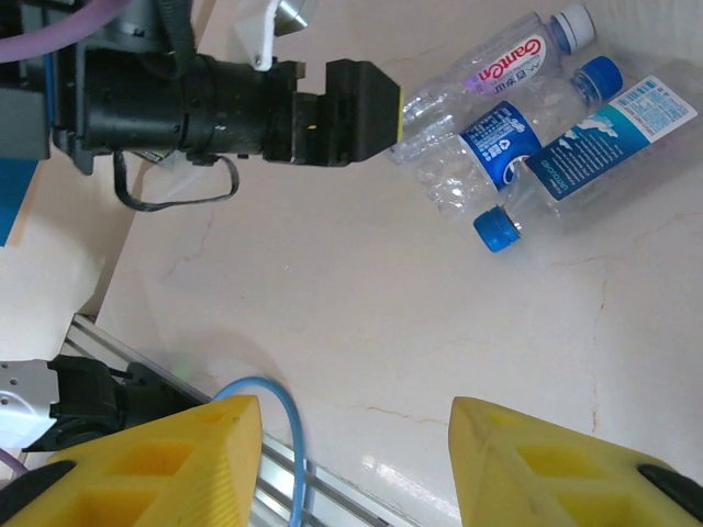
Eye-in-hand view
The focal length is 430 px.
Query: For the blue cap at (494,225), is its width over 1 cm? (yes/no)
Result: yes
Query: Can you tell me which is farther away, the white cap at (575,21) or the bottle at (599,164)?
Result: white cap
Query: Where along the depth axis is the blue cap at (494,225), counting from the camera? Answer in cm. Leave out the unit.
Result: 31.0
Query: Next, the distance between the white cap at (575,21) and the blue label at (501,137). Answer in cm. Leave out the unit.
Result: 10.8
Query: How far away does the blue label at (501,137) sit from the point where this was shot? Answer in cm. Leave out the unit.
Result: 30.9
